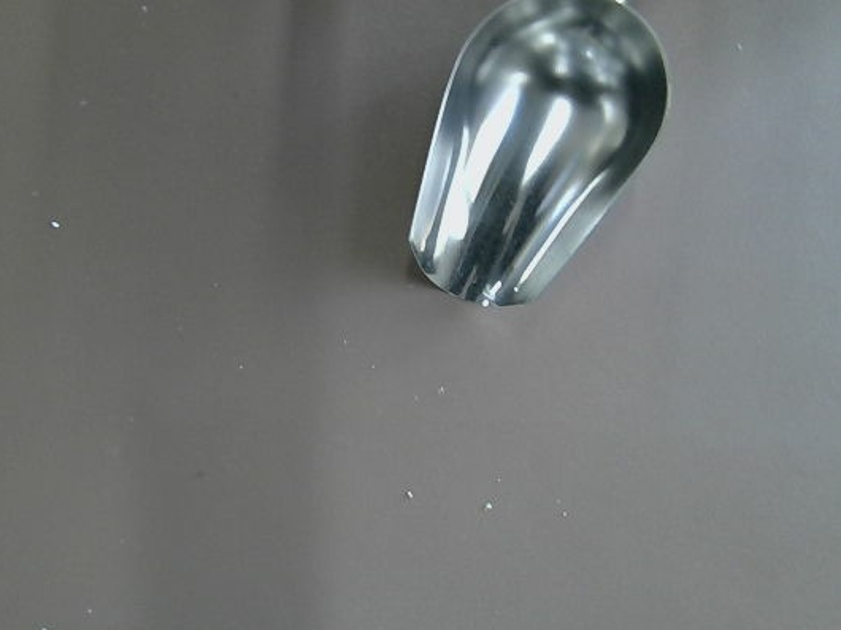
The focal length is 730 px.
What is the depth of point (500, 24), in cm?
32.7
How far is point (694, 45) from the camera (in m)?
0.37
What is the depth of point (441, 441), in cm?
36.8
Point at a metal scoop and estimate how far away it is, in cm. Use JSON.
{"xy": [556, 92], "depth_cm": 34.1}
